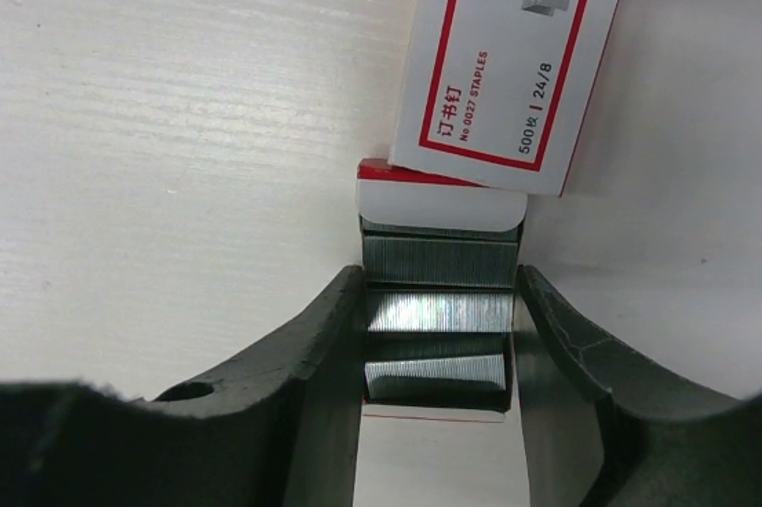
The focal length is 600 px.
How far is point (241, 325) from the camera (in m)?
0.159
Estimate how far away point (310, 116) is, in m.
0.138
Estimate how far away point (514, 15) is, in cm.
11.6
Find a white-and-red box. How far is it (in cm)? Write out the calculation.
Pixel: (513, 18)
Opposite edges: (413, 27), (597, 70)
Apparent size = sqrt((597 - 413)**2 + (70 - 27)**2) = 189 px
Real size ~ 3.8 cm
Distance from the camera = focal length * real size / apparent size = 600 * 3.8 / 189 = 12.1 cm
